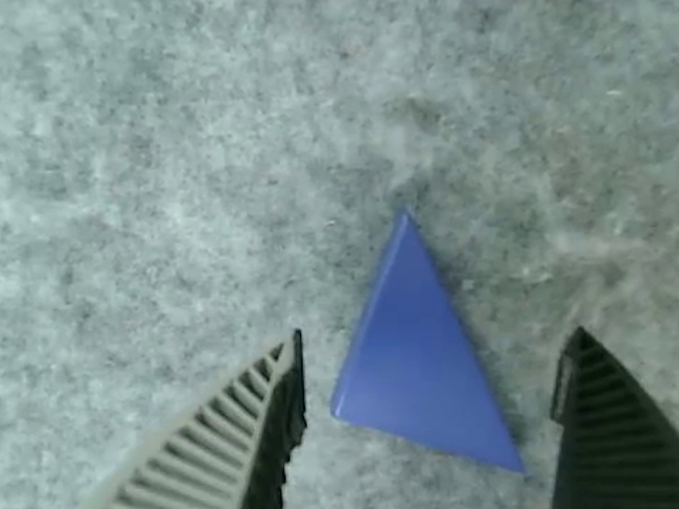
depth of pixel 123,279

5.8 in

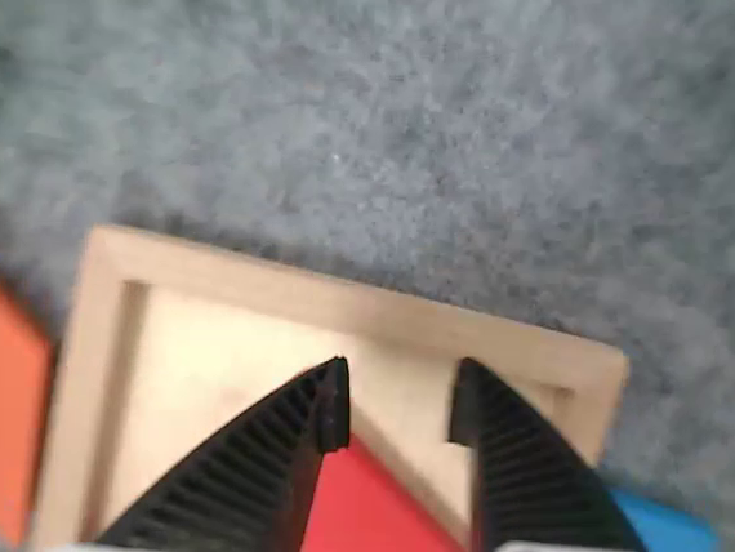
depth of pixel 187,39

5.1 in

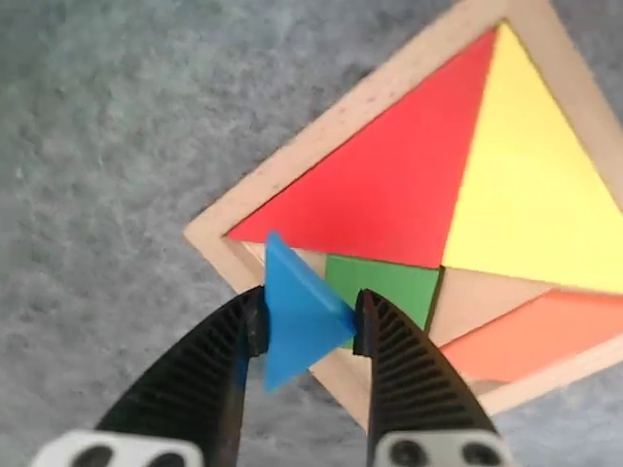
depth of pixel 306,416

7.3 in

